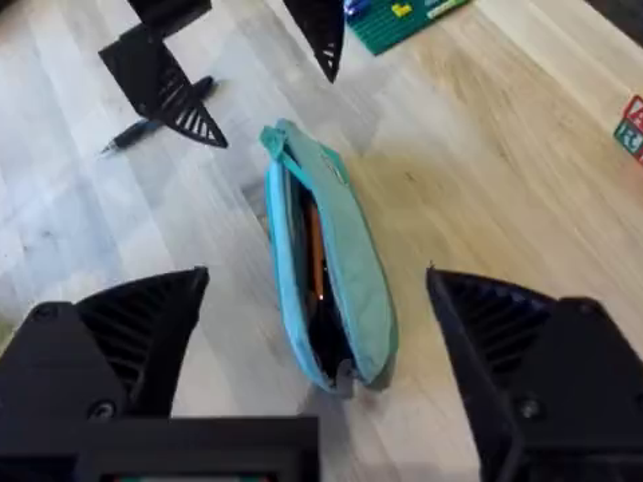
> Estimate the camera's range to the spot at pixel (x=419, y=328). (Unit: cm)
41
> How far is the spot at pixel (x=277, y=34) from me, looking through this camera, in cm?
56
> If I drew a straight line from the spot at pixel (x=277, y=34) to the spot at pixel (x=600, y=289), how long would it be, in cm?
42
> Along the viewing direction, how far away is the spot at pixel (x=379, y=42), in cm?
53
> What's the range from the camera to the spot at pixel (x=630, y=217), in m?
0.42
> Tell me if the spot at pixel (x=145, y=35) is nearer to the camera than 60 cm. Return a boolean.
True
